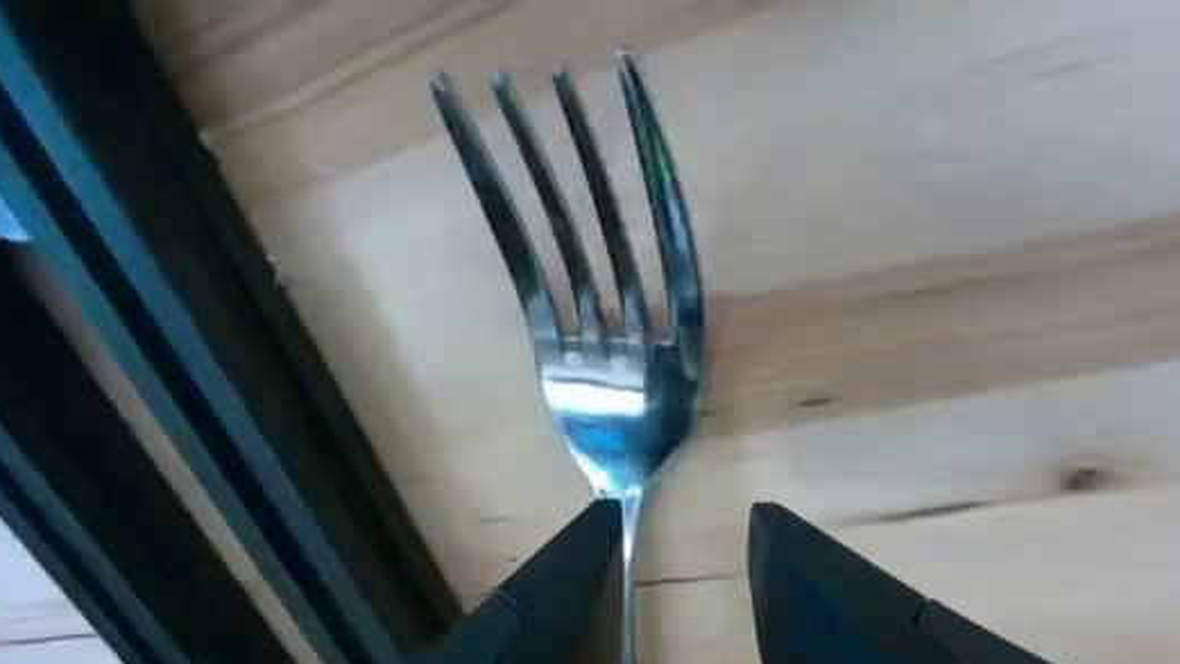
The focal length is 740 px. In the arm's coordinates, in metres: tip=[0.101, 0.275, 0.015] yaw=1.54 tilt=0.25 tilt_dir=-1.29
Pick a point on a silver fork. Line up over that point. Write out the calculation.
Silver fork: pixel (617, 363)
Spot straight below the gripper: (720, 467)
Offset right in the image ≈ -0.018 m
Offset up in the image ≈ 0.020 m
Image right, in the arm's axes = (cos(yaw), sin(yaw)) = (cos(1.54), sin(1.54)) = (0.031, 1.000)
Image up, in the arm's axes = (-sin(yaw), cos(yaw)) = (-1.000, 0.031)
Move = offset right × image right + offset up × image up = -0.018 × (0.031, 1.000) + 0.020 × (-1.000, 0.031) = (-0.021, -0.017) m
Goal = tip + move = (0.101, 0.275) + (-0.021, -0.017) = (0.080, 0.258) m
Distance to move = √((-0.021)² + (-0.017)²) = 0.027 m
Lined up before moving (within 0.02 m)? 0.027 ≥ 0.02, so no
